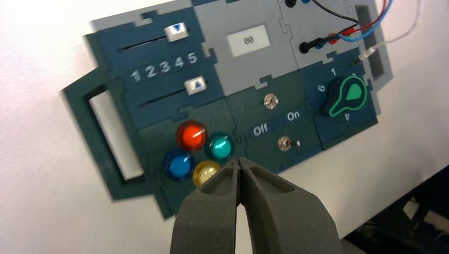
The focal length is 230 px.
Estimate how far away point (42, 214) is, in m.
0.283
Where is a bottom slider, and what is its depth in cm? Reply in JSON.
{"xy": [196, 85], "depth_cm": 23.3}
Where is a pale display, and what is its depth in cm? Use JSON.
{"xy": [249, 41], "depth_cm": 26.0}
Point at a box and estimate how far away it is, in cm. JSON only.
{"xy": [264, 80], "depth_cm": 26.7}
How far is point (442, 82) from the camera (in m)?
0.482
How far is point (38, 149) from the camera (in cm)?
27.8
